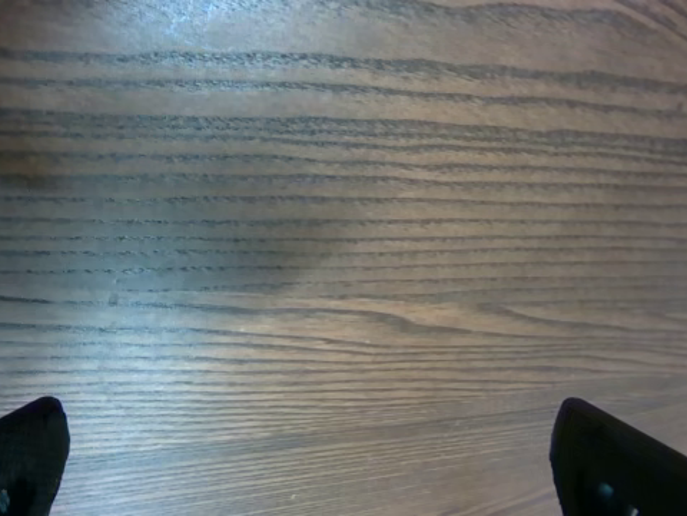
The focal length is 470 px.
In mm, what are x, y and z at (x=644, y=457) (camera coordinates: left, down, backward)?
(-46, 31, -76)

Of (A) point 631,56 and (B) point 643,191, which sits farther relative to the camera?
(B) point 643,191

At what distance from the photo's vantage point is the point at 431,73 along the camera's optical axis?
14.5 cm

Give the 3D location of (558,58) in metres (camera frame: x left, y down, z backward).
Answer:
(-0.072, -0.067, -0.163)

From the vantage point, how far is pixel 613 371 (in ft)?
1.02

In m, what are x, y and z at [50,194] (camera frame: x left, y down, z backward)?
(0.076, -0.016, -0.113)

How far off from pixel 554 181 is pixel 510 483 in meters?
0.24

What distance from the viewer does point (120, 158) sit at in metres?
0.12

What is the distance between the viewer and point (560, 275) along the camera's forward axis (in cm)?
22.9

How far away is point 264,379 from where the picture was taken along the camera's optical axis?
0.18m

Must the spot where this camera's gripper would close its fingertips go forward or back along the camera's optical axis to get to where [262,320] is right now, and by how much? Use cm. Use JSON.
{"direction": "forward", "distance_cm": 7.0}

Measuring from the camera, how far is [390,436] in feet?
0.78

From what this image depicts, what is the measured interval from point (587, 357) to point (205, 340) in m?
0.23

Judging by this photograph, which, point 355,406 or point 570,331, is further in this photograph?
point 570,331

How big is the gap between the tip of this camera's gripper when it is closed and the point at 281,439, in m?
0.12

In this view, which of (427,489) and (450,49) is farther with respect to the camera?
(427,489)

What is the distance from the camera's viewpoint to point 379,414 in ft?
0.74

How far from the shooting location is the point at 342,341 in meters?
0.19

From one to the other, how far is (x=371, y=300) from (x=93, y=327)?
0.326 feet

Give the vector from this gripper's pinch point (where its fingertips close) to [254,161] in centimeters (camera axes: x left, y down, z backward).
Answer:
(1.6, -6.2, -3.9)

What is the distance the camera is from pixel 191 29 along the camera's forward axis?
10.9 centimetres

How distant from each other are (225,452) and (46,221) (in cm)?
12.3

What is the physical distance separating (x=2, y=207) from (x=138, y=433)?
9.8cm

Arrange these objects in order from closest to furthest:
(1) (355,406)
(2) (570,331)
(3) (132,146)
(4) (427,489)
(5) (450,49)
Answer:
(3) (132,146) → (5) (450,49) → (1) (355,406) → (2) (570,331) → (4) (427,489)

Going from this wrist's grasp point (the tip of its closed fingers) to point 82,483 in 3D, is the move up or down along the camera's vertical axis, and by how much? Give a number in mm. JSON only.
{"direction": "down", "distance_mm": 52}

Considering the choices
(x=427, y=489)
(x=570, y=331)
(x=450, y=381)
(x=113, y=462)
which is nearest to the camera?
(x=113, y=462)

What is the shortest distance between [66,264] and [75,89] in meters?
0.05
